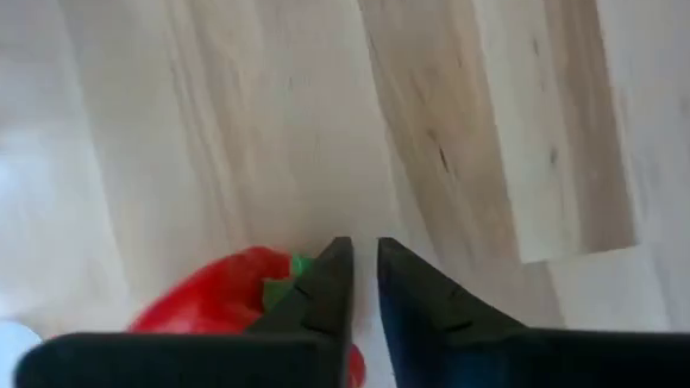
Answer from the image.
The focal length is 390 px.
Of the point at (32, 183) and the point at (622, 142), nearest the camera position is the point at (622, 142).
Of the point at (564, 75) and the point at (36, 118), nearest the camera position is the point at (564, 75).
Along the camera's viewing axis, the point at (96, 58) is 0.17 meters out.
The distance between the lens and the point at (35, 0) is 0.17 meters.
